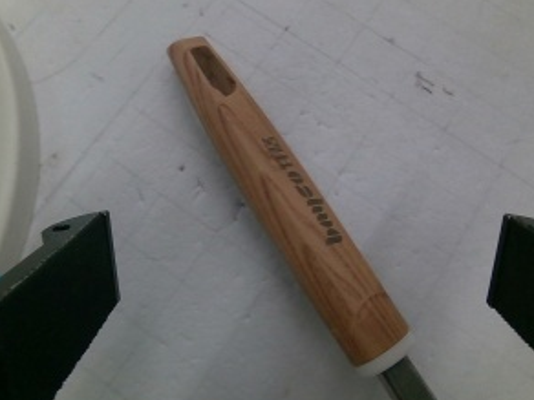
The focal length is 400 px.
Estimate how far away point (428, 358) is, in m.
0.130
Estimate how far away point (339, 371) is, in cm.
12.8
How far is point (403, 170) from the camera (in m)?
0.143
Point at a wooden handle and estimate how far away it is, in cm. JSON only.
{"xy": [335, 274], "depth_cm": 11.1}
